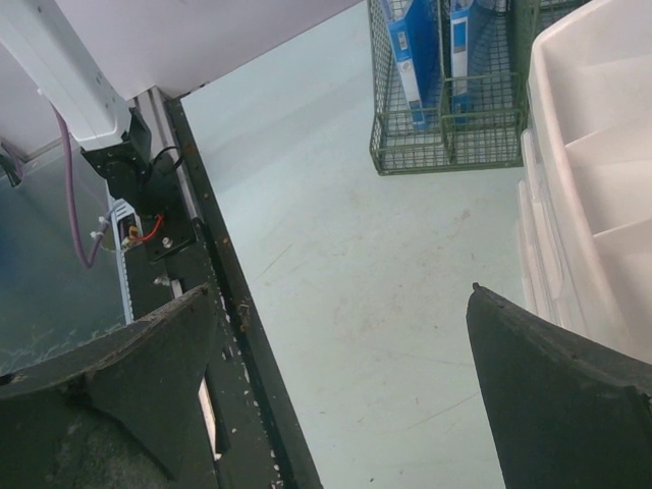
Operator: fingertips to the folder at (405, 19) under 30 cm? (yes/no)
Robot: no
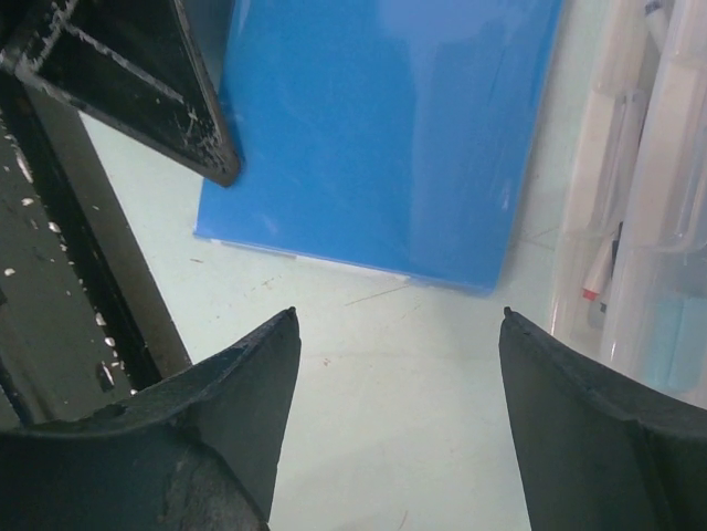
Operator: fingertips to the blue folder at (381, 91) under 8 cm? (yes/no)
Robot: no
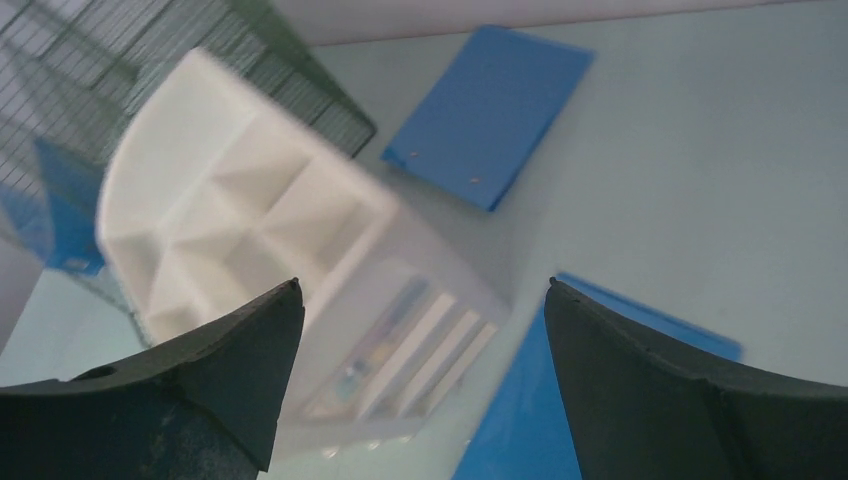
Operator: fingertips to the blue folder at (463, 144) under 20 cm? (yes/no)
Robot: no
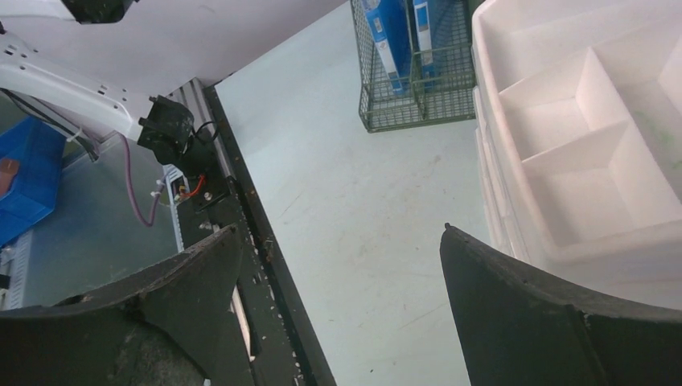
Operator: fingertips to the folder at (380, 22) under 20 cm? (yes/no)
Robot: no
